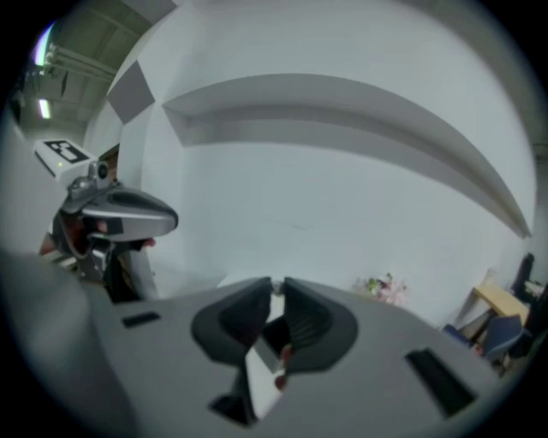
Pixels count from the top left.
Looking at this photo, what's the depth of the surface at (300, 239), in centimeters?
47.6 cm
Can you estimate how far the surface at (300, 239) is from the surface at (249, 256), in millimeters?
228 mm
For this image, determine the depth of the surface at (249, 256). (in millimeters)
530 mm
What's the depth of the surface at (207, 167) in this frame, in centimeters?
49.7 cm
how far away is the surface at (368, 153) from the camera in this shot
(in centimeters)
36.8 cm
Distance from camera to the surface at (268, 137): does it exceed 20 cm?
yep
